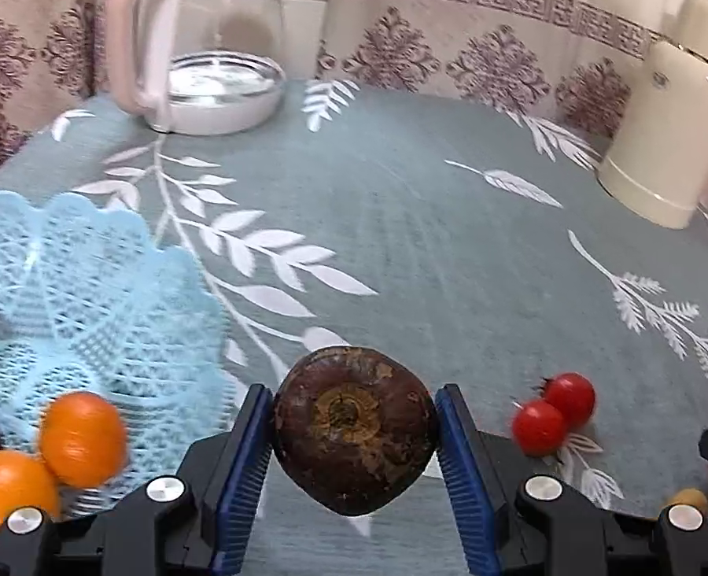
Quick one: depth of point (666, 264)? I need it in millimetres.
377 mm
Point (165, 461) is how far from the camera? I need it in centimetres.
16.7 cm
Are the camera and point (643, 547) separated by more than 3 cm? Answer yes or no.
yes
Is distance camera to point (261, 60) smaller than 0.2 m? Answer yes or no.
no
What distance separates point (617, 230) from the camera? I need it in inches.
15.9 in
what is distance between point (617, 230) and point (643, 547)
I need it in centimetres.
40.5 cm
